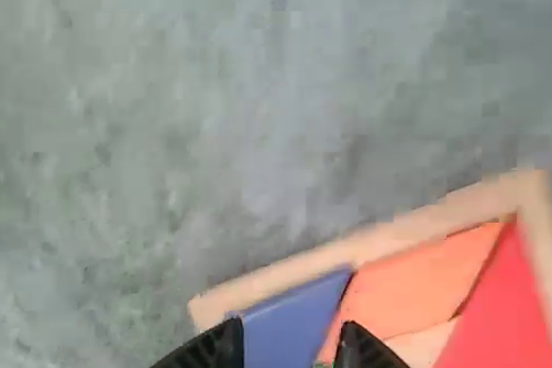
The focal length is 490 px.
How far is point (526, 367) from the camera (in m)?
0.16
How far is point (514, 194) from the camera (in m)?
0.15
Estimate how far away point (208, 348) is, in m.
0.12
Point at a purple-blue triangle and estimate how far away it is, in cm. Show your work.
Pixel: (286, 328)
Endpoints: (243, 319), (317, 351)
Size in the image = √((317 − 243)² + (351 − 319)²) = 81 px
True size ≈ 2.9 cm
Distance = focal length × true size / size in the image = 490 × 2.9 / 81 = 17.5 cm
